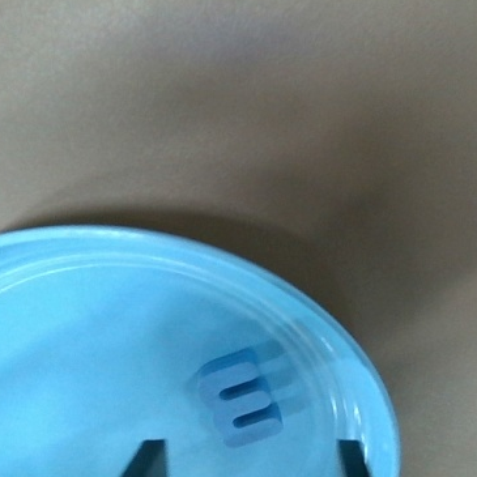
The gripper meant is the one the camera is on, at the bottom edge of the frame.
Lateral offset, tool tip to the blue plate at <3, 345>?
8.4 cm to the left

For the hand to aim right at the blue plate at <3, 345>, up or down according to its camera?
up

Along the gripper's forward direction, how far do the fingertips have left to the blue plate at <3, 345>?
0.9 cm

